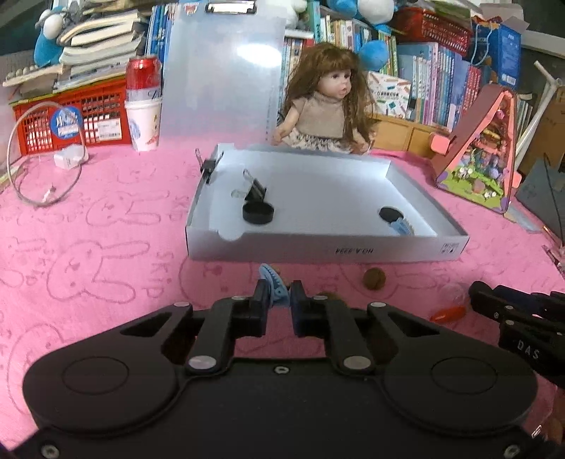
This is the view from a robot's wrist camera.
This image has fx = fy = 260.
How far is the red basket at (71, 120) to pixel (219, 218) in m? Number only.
0.485
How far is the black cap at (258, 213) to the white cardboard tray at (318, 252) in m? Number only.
0.082
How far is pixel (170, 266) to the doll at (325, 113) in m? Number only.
0.387
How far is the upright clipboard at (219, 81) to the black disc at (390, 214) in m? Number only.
0.374
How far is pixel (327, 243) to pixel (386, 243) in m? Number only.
0.059
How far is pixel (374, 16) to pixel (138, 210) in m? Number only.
0.653
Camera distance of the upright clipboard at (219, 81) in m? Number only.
0.429
